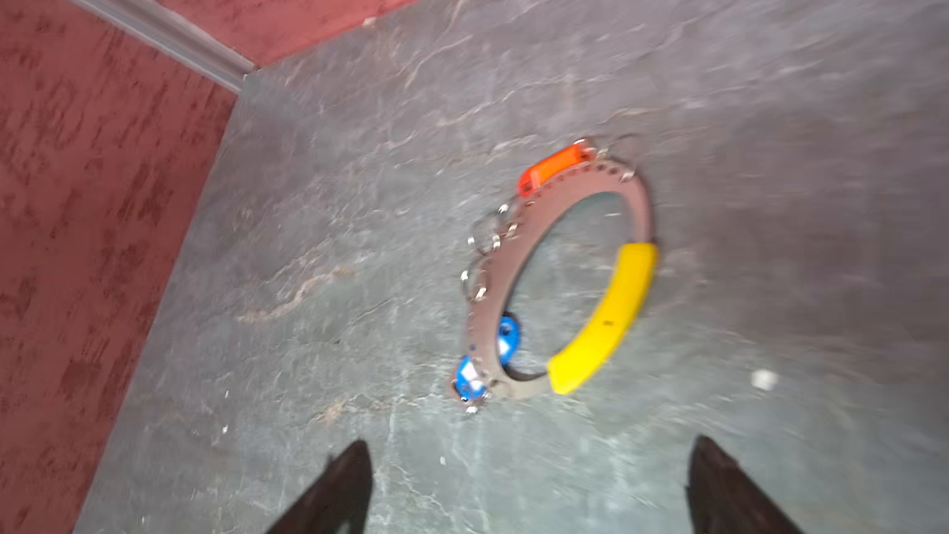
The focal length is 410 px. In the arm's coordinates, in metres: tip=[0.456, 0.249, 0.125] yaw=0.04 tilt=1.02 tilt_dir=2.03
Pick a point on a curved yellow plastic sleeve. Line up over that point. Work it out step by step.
Curved yellow plastic sleeve: pixel (612, 312)
Going straight down, the gripper lands at: (657, 447)
Error right in the image ~ -0.013 m
Error up in the image ~ 0.055 m
Image right, in the arm's axes = (cos(yaw), sin(yaw)) = (cos(0.04), sin(0.04)) = (0.999, 0.040)
Image up, in the arm's axes = (-sin(yaw), cos(yaw)) = (-0.040, 0.999)
Move = error right * image right + error up * image up = -0.013 * (0.999, 0.040) + 0.055 * (-0.040, 0.999) = (-0.015, 0.054) m
Goal = tip + move = (0.456, 0.249) + (-0.015, 0.054) = (0.441, 0.303) m
Length of the move = sqrt((-0.015)**2 + 0.054**2) = 0.056 m
Lined up already (within 0.02 m)? 0.056 >= 0.02, so no
